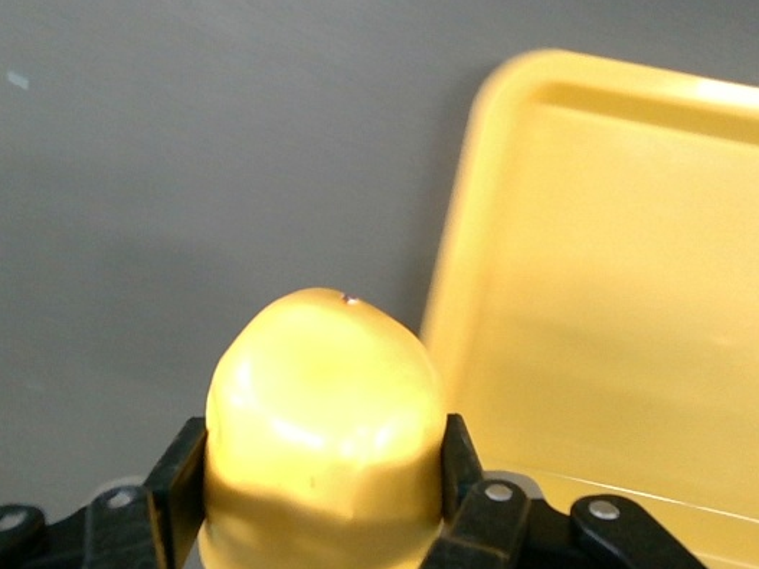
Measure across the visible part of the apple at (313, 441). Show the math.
Real size ≈ 5.9 cm
Endpoints: (208, 437), (440, 448)
Size in the image = √((440 - 208)² + (448 - 437)²) = 232 px
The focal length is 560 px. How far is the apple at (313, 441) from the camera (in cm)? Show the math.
Depth = focal length × real size / size in the image = 560 × 5.9 / 232 = 14.2 cm
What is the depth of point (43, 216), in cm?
34.8
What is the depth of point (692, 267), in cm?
30.7
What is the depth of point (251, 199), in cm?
33.1
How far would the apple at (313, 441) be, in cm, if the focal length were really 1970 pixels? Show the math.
Depth = focal length × real size / size in the image = 1970 × 5.9 / 232 = 50.1 cm
